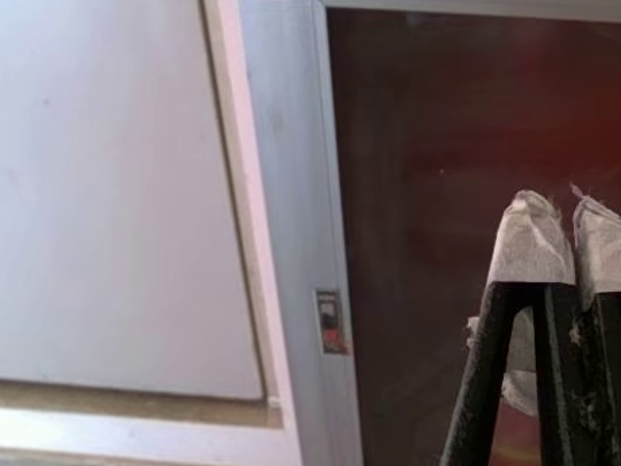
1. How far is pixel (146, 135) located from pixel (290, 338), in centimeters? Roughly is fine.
33cm
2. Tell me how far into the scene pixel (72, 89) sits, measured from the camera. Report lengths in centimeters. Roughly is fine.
110cm
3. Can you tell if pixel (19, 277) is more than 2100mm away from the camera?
no
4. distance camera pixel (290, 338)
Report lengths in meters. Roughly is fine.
0.93m
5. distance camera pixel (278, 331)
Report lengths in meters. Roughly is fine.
1.22m
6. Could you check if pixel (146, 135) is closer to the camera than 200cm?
yes
